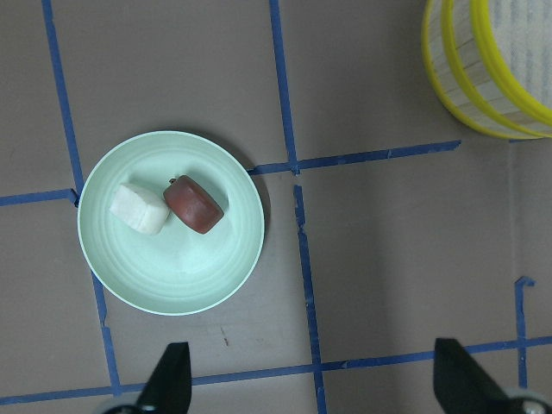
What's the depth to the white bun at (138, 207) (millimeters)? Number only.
405

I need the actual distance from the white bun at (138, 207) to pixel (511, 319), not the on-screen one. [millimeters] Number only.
441

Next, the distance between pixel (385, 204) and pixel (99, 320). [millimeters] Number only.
359

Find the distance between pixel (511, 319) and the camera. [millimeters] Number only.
468

